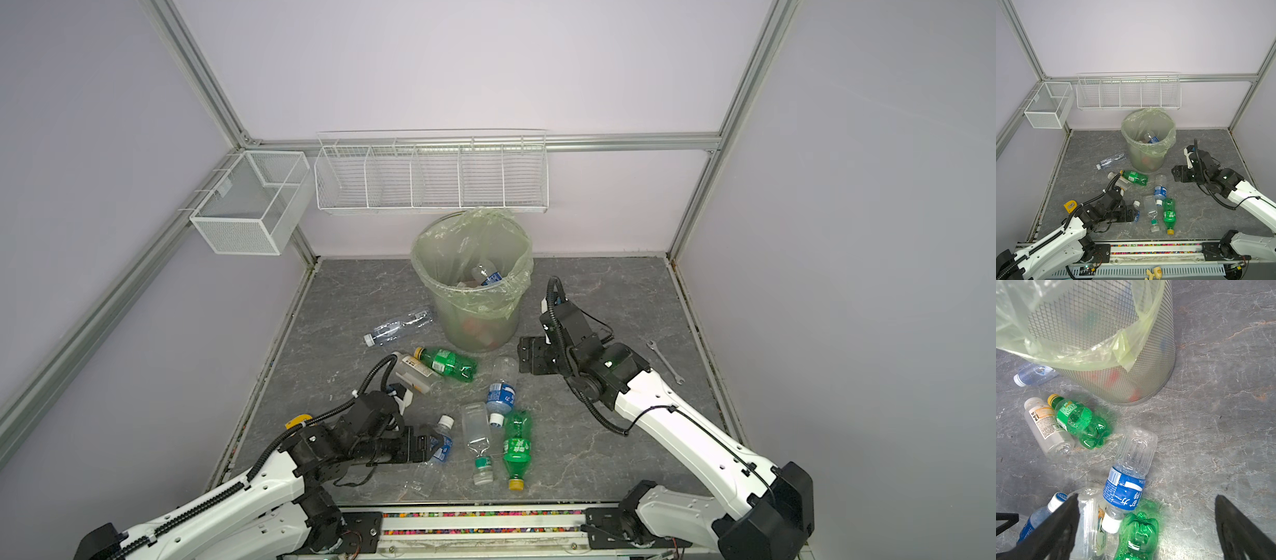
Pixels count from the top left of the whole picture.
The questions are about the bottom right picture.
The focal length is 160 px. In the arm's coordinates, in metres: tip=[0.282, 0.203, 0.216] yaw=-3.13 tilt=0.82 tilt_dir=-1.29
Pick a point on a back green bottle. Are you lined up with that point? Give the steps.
Back green bottle: at (1077, 420)
Where the gripper would land, going straight down: (1176, 480)
Offset right in the image ~ -0.175 m
Offset up in the image ~ 0.103 m
Image right, in the arm's axes = (cos(yaw), sin(yaw)) = (cos(-3.13), sin(-3.13)) = (-1.000, -0.012)
Image up, in the arm's axes = (-sin(yaw), cos(yaw)) = (0.012, -1.000)
Move = offset right * image right + offset up * image up = -0.175 * (-1.000, -0.012) + 0.103 * (0.012, -1.000) = (0.176, -0.101) m
Goal = tip + move = (0.282, 0.203) + (0.176, -0.101) = (0.458, 0.102) m
Length of the move = sqrt(0.176**2 + (-0.101)**2) = 0.203 m
Lined up (within 0.02 m)? 0.203 >= 0.02, so no
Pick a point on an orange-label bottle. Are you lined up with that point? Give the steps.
Orange-label bottle: at (1046, 427)
Where the gripper would land, going straight down: (1176, 480)
Offset right in the image ~ -0.251 m
Offset up in the image ~ 0.096 m
Image right, in the arm's axes = (cos(yaw), sin(yaw)) = (cos(-3.13), sin(-3.13)) = (-1.000, -0.012)
Image up, in the arm's axes = (-sin(yaw), cos(yaw)) = (0.012, -1.000)
Move = offset right * image right + offset up * image up = -0.251 * (-1.000, -0.012) + 0.096 * (0.012, -1.000) = (0.252, -0.093) m
Goal = tip + move = (0.282, 0.203) + (0.252, -0.093) = (0.534, 0.110) m
Length of the move = sqrt(0.252**2 + (-0.093)**2) = 0.269 m
Lined up (within 0.02 m)? 0.269 >= 0.02, so no
